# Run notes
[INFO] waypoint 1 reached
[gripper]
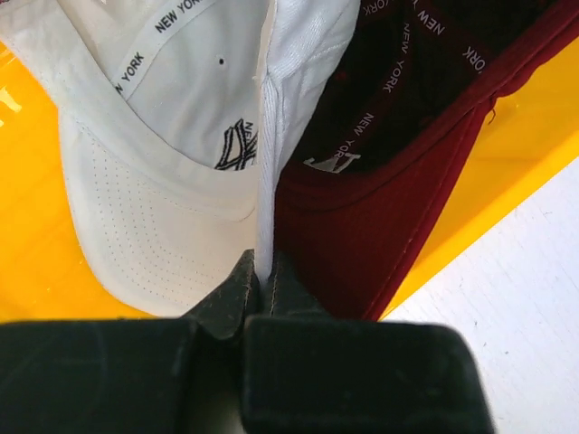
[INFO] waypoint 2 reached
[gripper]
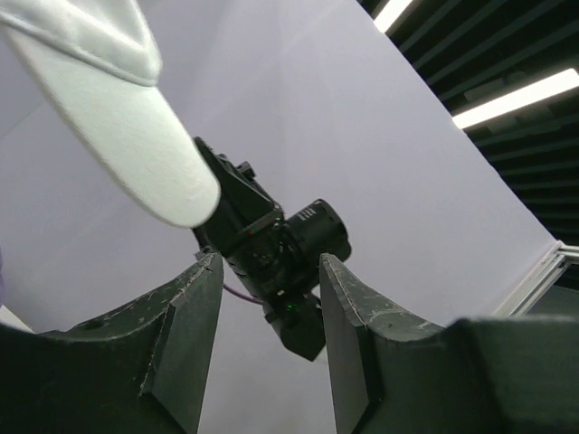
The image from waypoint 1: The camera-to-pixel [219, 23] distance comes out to 20.0 centimetres.
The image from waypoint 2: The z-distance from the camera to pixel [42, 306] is 70.9 centimetres.
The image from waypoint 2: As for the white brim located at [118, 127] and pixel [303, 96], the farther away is pixel [303, 96].
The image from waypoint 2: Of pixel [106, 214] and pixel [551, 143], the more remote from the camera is pixel [551, 143].
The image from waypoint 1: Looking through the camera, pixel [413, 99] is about 18.2 centimetres away.
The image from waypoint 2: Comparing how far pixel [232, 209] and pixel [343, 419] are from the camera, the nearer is pixel [343, 419].
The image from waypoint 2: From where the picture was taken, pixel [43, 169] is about 70.4 centimetres away.
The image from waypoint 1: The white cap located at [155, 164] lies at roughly 20.8 centimetres from the camera.
